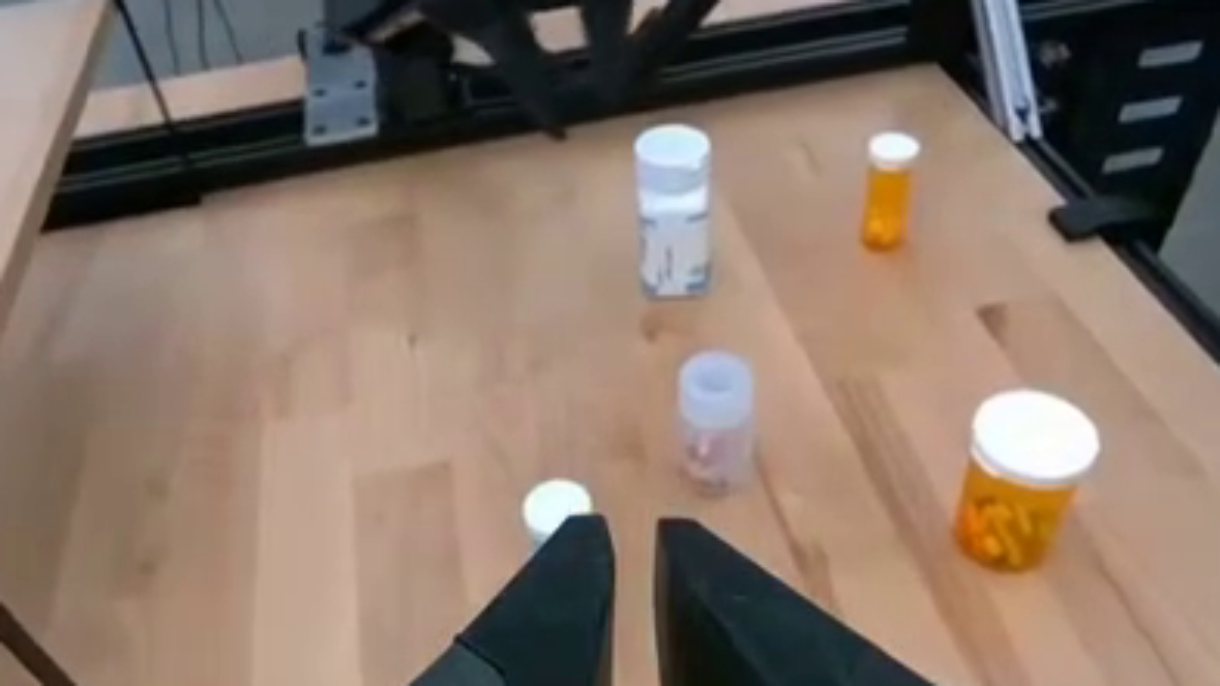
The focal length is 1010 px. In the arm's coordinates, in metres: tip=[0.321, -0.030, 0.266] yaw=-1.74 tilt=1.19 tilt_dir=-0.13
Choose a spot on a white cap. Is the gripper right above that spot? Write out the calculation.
White cap: at (1035, 436)
Where the gripper would land: below the image
Offset right in the image ~ 0.156 m
Offset up in the image ~ 0.203 m
Image right, in the arm's axes = (cos(yaw), sin(yaw)) = (cos(-1.74), sin(-1.74)) = (-0.168, -0.986)
Image up, in the arm's axes = (-sin(yaw), cos(yaw)) = (0.986, -0.168)
Move = offset right * image right + offset up * image up = 0.156 * (-0.168, -0.986) + 0.203 * (0.986, -0.168) = (0.174, -0.188) m
New position = tip + move = (0.321, -0.030) + (0.174, -0.188) = (0.495, -0.218) m
Length of the move = sqrt(0.174**2 + (-0.188)**2) = 0.256 m
Lined up (within 0.02 m)? 0.256 >= 0.02, so no
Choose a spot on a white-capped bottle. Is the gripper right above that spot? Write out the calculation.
White-capped bottle: at (675, 147)
Where the gripper would land: below the image
Offset right in the image ~ 0.041 m
Offset up in the image ~ 0.398 m
Image right, in the arm's axes = (cos(yaw), sin(yaw)) = (cos(-1.74), sin(-1.74)) = (-0.168, -0.986)
Image up, in the arm's axes = (-sin(yaw), cos(yaw)) = (0.986, -0.168)
Move = offset right * image right + offset up * image up = 0.041 * (-0.168, -0.986) + 0.398 * (0.986, -0.168) = (0.386, -0.107) m
New position = tip + move = (0.321, -0.030) + (0.386, -0.107) = (0.707, -0.137) m
Length of the move = sqrt(0.386**2 + (-0.107)**2) = 0.401 m
Lined up (within 0.02 m)? 0.401 >= 0.02, so no
